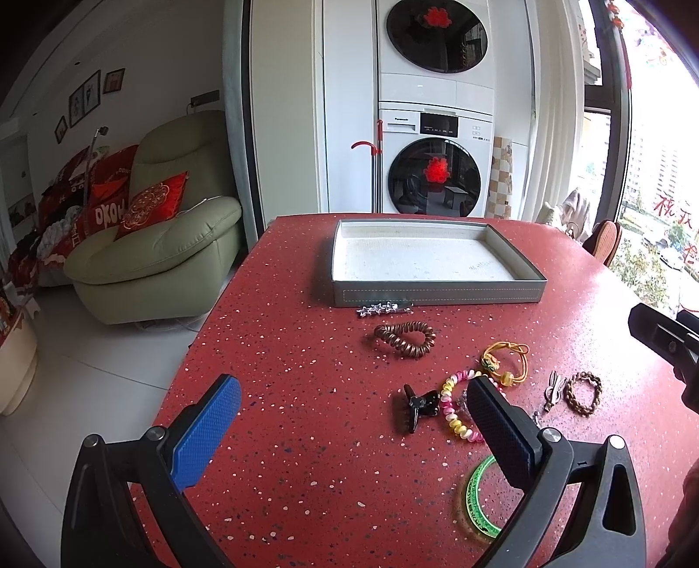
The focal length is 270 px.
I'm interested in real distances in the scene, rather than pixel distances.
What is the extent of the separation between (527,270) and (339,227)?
31.7cm

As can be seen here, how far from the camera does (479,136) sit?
1069 millimetres

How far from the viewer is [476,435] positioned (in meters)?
0.173

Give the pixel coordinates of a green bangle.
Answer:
(474, 503)

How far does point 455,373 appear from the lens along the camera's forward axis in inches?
8.94

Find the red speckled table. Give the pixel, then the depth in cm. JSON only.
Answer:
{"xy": [284, 372], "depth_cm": 24.4}

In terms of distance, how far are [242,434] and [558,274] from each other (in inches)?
20.65

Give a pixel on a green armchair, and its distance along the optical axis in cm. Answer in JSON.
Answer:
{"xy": [166, 245], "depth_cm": 80.1}

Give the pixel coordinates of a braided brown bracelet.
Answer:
(583, 393)

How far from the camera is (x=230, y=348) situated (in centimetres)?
26.9

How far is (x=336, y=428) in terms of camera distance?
195 mm

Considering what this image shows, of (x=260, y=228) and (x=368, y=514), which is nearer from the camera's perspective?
(x=368, y=514)

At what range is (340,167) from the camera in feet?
4.135

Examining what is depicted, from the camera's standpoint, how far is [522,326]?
28.1 centimetres

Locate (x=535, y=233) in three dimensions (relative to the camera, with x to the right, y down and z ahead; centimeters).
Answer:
(44.8, -16.0, 53.6)

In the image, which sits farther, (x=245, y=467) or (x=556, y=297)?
(x=556, y=297)

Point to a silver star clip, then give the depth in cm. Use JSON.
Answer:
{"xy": [382, 309], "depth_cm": 30.4}

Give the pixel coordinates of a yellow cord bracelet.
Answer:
(507,361)

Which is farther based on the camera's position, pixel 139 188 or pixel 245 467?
pixel 139 188

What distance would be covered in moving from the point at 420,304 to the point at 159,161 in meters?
1.701

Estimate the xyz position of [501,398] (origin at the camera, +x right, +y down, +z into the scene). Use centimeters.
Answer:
(5.5, 3.6, 8.3)

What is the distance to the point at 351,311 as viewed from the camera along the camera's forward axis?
31.3 centimetres

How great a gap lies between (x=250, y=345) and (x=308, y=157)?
917 mm
